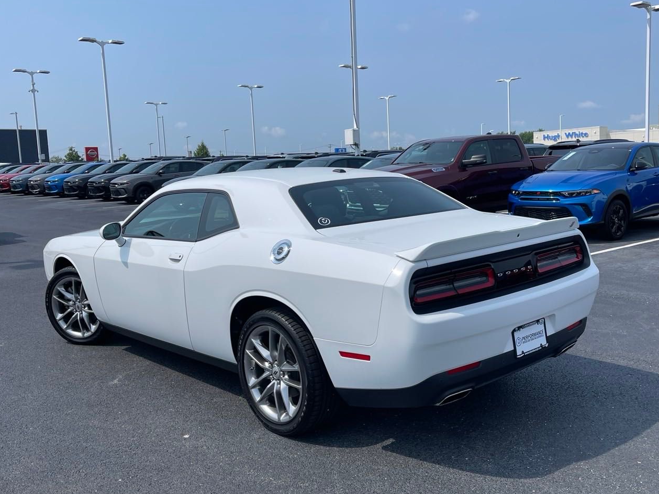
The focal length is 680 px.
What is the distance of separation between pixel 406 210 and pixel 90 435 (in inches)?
98.4

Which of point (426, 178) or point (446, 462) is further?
point (426, 178)

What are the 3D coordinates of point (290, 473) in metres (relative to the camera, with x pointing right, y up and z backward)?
(-0.20, -1.18, -3.53)

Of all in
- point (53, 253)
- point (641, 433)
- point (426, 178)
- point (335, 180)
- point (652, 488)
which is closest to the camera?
point (652, 488)

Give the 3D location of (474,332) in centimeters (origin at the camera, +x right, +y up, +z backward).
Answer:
(74, -44, -348)

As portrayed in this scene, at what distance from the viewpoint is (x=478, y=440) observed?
12.6 ft

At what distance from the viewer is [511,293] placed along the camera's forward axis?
3.76 metres

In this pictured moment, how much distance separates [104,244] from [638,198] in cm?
968

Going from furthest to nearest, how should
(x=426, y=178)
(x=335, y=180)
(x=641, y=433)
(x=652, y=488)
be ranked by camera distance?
(x=426, y=178) → (x=335, y=180) → (x=641, y=433) → (x=652, y=488)

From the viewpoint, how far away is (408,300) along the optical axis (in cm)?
332

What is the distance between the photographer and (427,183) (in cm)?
1236

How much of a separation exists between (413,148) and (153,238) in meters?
9.97

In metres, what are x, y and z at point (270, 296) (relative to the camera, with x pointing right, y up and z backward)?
(-0.34, -0.29, -3.91)

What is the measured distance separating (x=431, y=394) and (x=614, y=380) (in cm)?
194

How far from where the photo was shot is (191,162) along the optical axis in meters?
27.0

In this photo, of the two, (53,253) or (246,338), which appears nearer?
(246,338)

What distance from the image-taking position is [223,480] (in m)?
3.47

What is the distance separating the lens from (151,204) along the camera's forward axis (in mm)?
5214

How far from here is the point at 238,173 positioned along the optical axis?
197 inches

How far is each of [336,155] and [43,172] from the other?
18.5m

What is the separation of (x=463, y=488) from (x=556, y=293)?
1.31 m

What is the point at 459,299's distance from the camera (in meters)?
3.54
